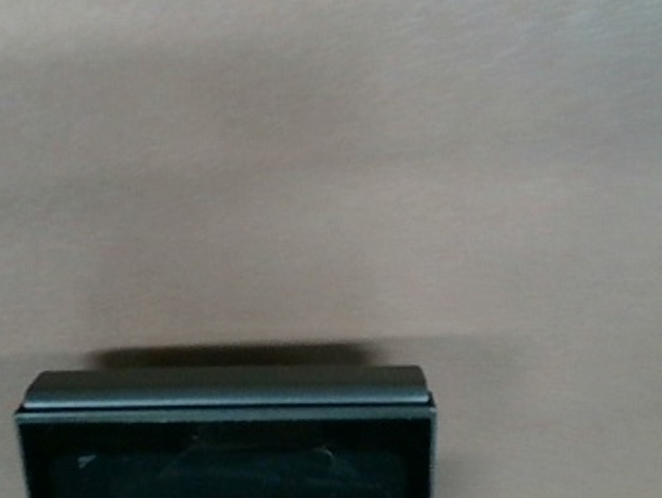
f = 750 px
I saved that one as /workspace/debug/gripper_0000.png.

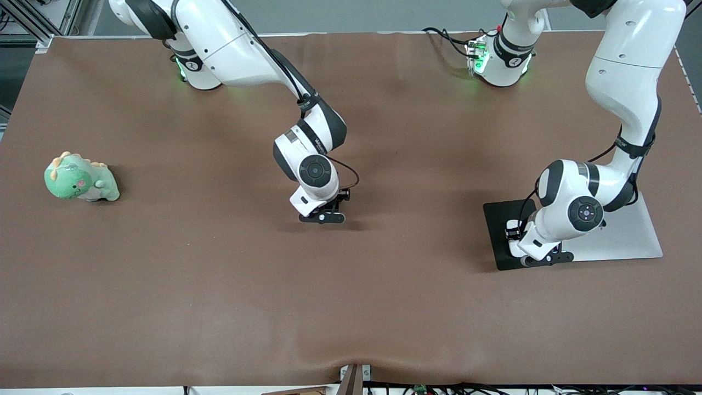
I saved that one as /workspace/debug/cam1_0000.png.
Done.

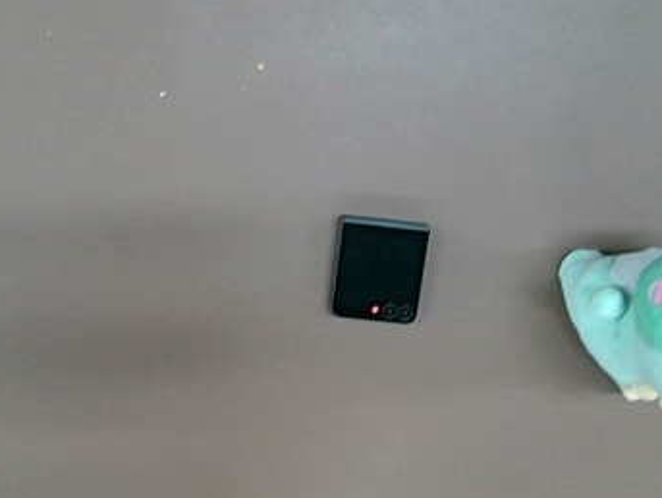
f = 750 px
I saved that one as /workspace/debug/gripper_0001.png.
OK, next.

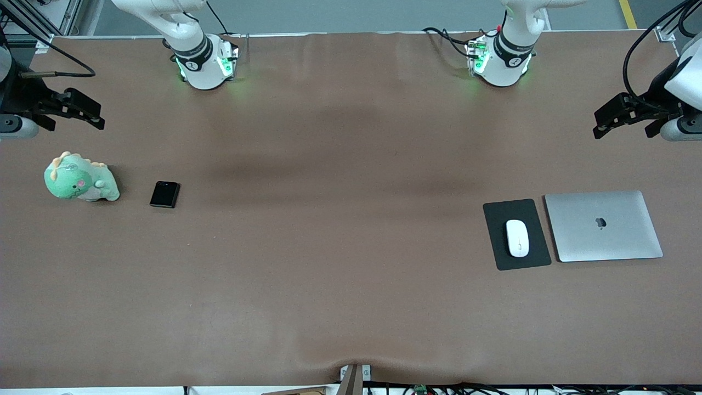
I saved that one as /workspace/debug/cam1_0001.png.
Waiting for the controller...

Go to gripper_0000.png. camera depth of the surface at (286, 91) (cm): 13.6
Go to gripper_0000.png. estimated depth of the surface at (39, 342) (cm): 14.5
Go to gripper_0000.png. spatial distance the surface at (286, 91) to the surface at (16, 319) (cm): 6.9
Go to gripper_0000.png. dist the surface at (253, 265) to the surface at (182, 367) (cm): 2.4
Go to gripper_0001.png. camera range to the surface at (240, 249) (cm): 61.0
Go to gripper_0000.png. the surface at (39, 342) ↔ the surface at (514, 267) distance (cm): 9.5
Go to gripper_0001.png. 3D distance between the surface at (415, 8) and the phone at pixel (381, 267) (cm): 20.3
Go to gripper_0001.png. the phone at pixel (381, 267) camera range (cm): 61.0
